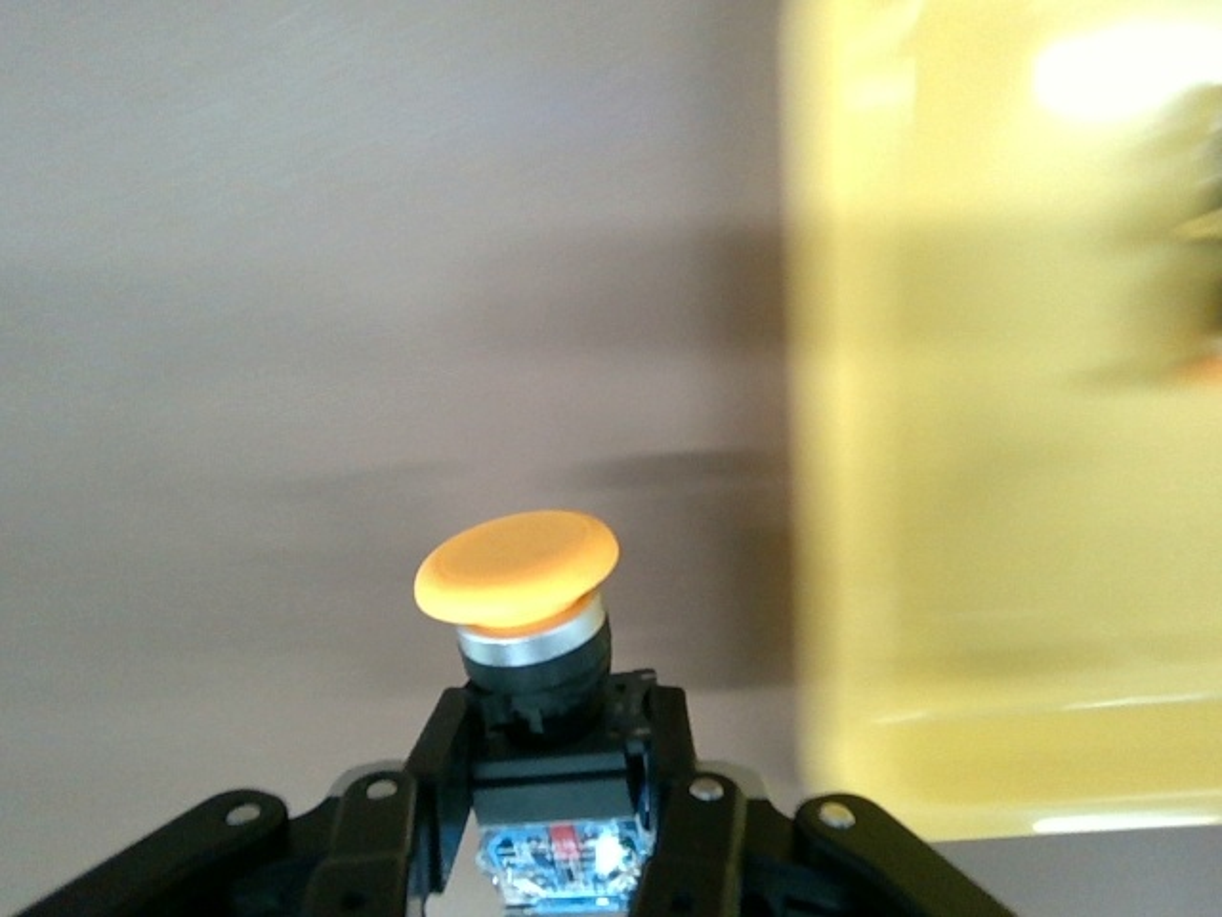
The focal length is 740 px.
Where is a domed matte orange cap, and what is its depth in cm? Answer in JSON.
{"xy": [516, 572], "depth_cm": 12.9}
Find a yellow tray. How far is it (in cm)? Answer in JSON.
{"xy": [1003, 170], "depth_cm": 18.6}
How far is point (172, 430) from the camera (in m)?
0.215
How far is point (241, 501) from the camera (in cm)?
22.2
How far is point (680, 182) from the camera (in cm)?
18.8
